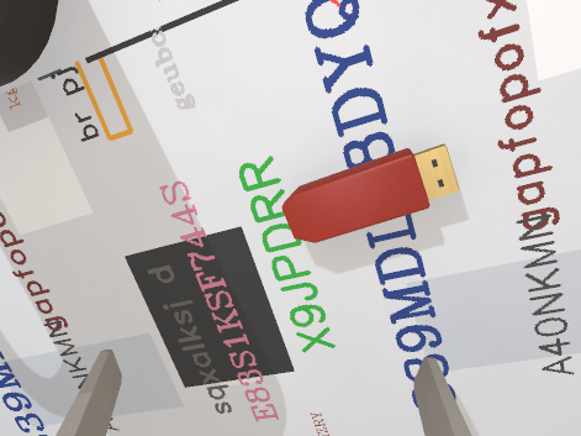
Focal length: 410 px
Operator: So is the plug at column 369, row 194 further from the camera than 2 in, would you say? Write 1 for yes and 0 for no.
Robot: 1
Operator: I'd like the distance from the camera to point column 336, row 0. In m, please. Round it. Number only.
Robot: 0.11
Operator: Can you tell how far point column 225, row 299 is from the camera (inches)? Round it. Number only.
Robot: 6
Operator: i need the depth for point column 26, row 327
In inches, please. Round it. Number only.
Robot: 7
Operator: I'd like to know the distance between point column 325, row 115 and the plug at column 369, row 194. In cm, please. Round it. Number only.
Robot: 3
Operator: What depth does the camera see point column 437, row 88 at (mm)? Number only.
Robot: 117
